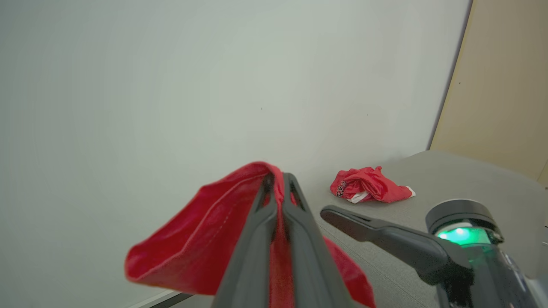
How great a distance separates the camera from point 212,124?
55.5 centimetres

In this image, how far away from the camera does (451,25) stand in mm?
1079

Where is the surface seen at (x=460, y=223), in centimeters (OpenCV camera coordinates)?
(12.8, 4.2, 14.0)

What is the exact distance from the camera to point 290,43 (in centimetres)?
60.5

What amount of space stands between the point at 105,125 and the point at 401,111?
1266 mm

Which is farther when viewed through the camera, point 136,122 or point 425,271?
point 136,122

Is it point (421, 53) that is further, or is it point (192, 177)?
point (421, 53)

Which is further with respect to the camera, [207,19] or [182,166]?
[182,166]

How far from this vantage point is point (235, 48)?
52.3cm

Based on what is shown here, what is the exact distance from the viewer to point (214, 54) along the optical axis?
49.9 centimetres

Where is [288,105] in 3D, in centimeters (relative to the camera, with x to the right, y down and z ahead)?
(4.4, -18.7, 68.0)

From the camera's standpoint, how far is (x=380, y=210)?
578 millimetres

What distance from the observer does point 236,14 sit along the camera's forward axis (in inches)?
19.47

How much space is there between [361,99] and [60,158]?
0.966m

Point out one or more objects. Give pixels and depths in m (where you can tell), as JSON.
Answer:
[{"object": "beige panel", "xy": [501, 86], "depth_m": 0.981}, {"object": "pinched fabric", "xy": [192, 252]}]

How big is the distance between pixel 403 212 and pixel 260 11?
0.652 metres

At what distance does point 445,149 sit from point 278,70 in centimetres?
122.0

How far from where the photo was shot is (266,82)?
1.985ft
